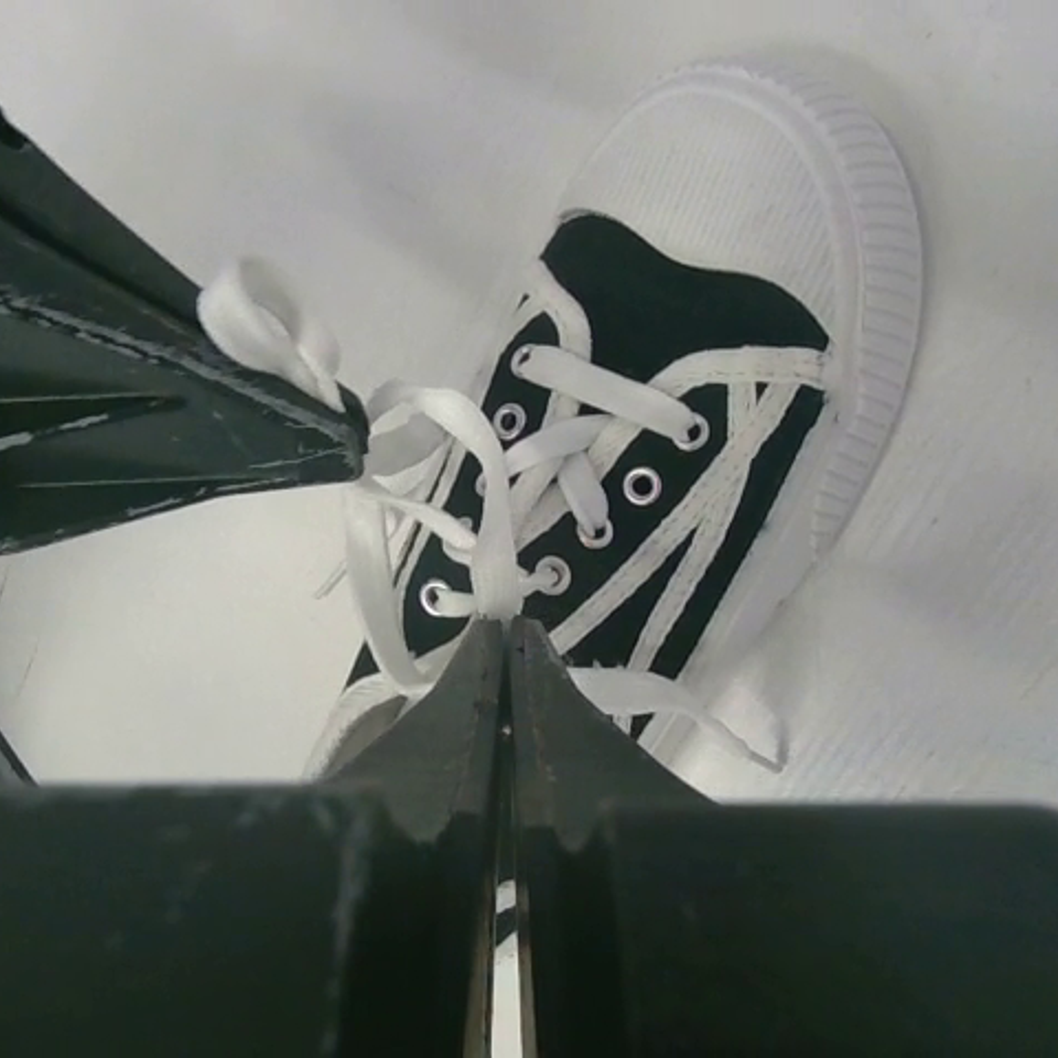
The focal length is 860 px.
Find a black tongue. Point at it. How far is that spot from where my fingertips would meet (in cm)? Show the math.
Where the fingertips would meet: pixel (508, 641), depth ≈ 14.9 cm
Black tongue: pixel (657, 309), depth ≈ 19.6 cm
Forward = object depth - fingertip depth = 19.6 - 14.9 = 4.7 cm
Right of the fingertips ≈ 3.4 cm
Down from the fingertips ≈ -7.0 cm
Total distance = √(forward² + right² + down²) = √(4.7² + 3.4² + (-7.0)²) = 9.1 cm
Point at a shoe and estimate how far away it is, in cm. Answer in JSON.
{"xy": [673, 441], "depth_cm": 19.1}
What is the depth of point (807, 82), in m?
0.188
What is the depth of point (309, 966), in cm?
3.0
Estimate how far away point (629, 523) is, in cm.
19.4
